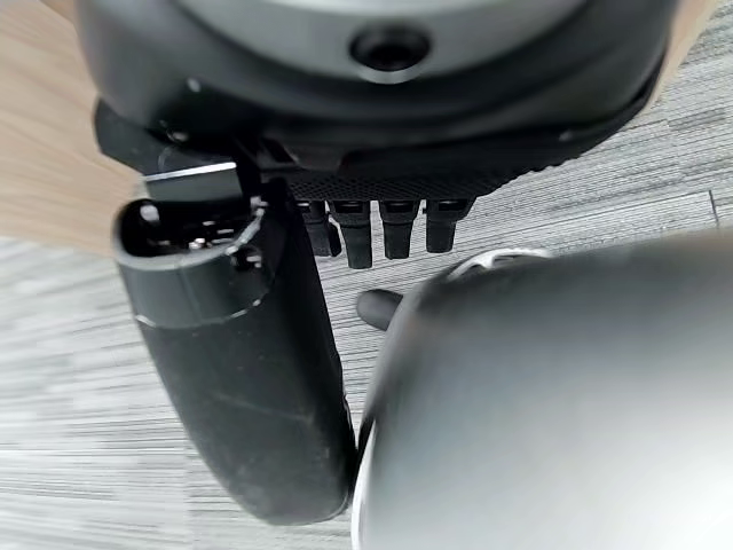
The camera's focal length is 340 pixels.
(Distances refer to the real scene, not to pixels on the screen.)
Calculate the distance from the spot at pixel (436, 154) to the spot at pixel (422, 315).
2.0 inches
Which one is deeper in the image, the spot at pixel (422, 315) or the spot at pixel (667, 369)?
the spot at pixel (422, 315)
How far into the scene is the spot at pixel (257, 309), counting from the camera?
2.5 inches
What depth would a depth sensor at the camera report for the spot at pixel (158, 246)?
2.4 inches
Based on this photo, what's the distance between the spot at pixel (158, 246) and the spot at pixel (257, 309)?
0.8 inches
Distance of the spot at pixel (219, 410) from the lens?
2.9 inches
